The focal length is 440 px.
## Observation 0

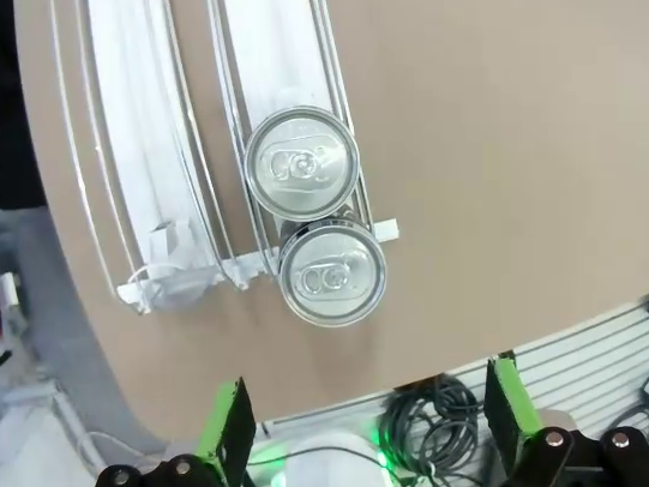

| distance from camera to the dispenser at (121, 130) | 32 cm. |
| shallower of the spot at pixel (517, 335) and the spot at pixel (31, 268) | The spot at pixel (517, 335). |
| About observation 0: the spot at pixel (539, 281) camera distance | 39 cm. |
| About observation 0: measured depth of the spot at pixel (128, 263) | 35 cm. |
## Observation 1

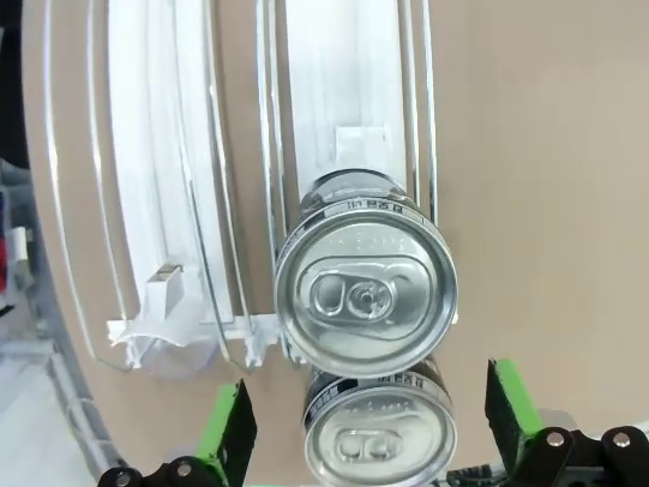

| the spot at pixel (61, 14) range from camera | 23 cm. |
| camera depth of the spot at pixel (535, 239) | 27 cm. |
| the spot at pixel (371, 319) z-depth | 13 cm. |
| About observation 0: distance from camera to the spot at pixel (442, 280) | 38 cm. |
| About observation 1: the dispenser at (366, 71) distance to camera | 24 cm. |
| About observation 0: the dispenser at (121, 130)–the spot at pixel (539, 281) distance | 41 cm. |
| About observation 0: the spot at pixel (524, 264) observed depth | 39 cm. |
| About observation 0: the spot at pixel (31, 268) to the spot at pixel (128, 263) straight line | 120 cm. |
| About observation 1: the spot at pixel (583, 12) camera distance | 23 cm. |
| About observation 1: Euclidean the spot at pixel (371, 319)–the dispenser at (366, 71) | 17 cm. |
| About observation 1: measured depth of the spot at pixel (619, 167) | 25 cm. |
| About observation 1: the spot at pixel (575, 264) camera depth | 28 cm. |
